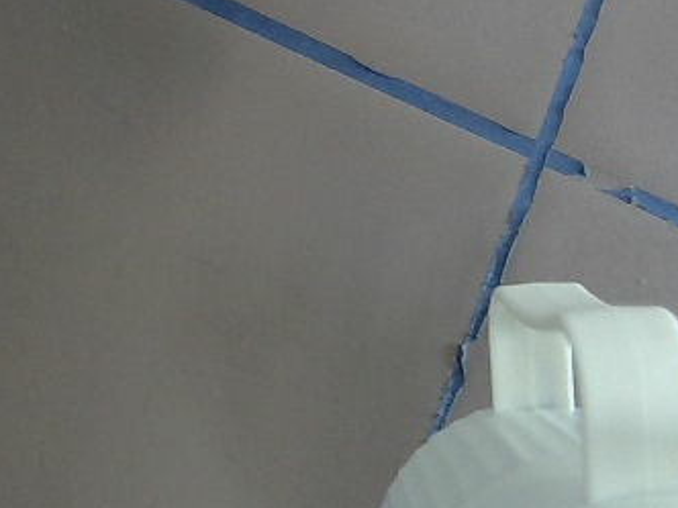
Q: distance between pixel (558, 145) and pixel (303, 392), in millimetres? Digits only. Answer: 182
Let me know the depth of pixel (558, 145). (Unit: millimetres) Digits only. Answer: 491
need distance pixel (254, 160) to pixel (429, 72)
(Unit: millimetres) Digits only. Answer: 99
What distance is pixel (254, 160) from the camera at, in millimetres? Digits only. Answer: 449
